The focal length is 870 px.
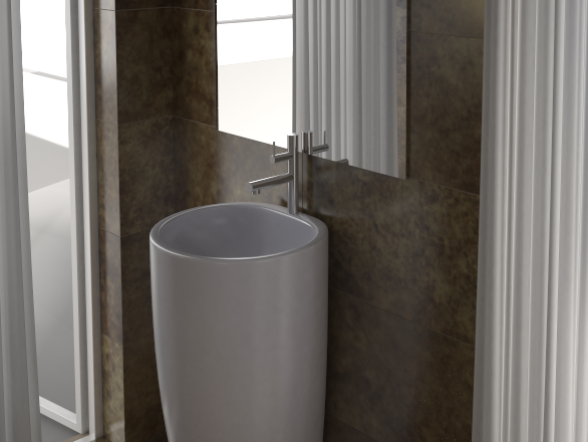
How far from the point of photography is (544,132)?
1765mm

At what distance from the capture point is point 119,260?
2.88 metres

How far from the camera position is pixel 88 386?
3.12 meters

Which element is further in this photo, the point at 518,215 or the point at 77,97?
the point at 77,97

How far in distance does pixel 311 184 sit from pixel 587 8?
988 mm

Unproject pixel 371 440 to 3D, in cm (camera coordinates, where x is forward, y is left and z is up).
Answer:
(245, -21, -55)

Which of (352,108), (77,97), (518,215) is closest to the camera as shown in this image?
(518,215)

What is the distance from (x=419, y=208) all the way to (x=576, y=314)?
444 millimetres

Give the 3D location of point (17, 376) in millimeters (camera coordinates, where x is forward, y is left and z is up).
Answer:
(2661, 777, -418)

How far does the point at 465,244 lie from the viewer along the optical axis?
205 centimetres

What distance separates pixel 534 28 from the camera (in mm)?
1743

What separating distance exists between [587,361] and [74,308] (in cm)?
178

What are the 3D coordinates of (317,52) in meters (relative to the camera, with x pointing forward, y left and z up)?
(2.26, -0.06, 0.44)

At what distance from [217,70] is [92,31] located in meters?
0.46

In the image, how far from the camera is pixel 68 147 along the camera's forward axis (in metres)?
2.89

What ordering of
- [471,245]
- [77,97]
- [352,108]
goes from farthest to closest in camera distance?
1. [77,97]
2. [352,108]
3. [471,245]

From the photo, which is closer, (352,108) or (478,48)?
(478,48)

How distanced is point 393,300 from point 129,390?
1129 millimetres

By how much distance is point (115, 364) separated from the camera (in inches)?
119

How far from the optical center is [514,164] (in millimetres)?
1861

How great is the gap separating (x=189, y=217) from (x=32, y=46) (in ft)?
3.10

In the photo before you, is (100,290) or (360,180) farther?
(100,290)

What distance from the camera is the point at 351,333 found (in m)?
2.42
